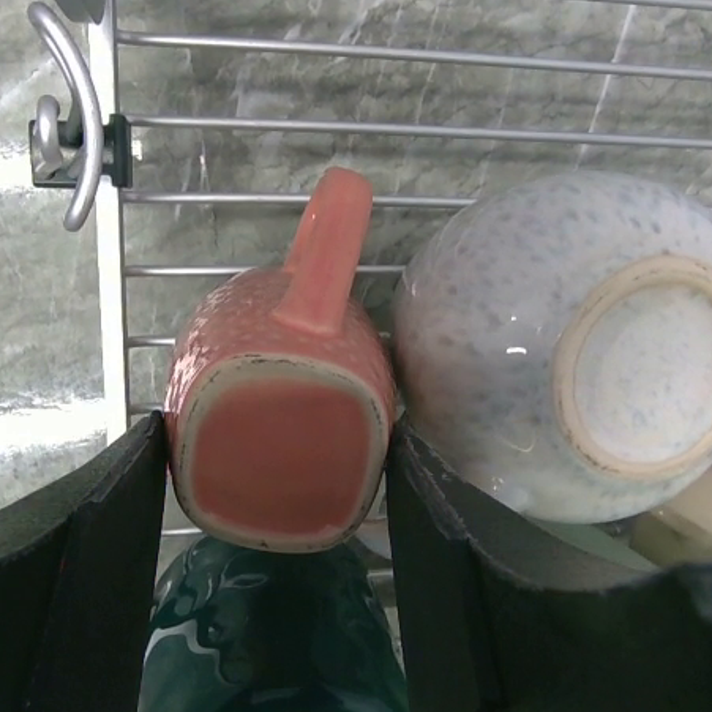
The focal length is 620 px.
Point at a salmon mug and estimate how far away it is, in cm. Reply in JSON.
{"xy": [280, 398], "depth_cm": 13.1}
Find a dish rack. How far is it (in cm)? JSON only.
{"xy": [93, 138], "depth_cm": 12.5}
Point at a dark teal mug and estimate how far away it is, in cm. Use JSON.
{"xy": [272, 648], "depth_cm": 16.2}
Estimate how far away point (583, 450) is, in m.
0.142
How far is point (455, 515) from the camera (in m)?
0.090
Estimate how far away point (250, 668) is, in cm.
15.6
